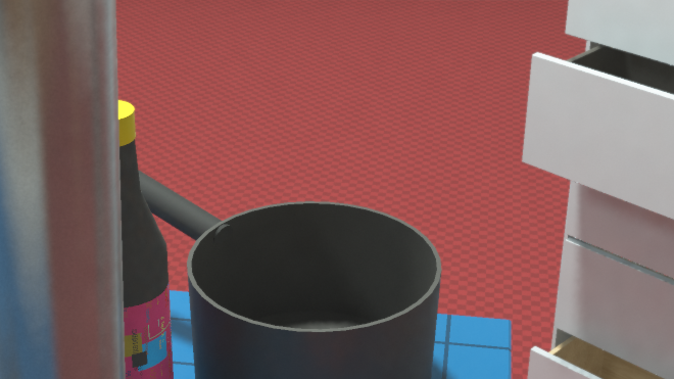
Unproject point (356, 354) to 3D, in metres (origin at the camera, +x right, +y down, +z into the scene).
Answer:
(0.012, 0.102, 0.777)

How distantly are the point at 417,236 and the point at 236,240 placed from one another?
5.13 inches

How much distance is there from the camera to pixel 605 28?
1679mm

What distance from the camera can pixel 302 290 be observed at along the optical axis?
0.94m

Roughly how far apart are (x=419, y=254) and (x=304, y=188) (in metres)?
1.93

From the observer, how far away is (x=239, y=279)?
0.91 m

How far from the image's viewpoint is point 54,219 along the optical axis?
0.34 meters

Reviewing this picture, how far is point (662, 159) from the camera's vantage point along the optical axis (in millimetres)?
1595

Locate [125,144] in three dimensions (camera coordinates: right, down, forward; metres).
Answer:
(-0.122, -0.026, 0.716)

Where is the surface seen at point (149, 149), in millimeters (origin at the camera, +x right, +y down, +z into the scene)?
(-446, -95, 2963)

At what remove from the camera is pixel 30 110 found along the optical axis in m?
0.32

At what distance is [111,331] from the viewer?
365 mm

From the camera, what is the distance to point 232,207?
2711 mm

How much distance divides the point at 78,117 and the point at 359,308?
0.63 meters

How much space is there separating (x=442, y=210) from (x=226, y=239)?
1854mm

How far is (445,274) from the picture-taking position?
2.48m
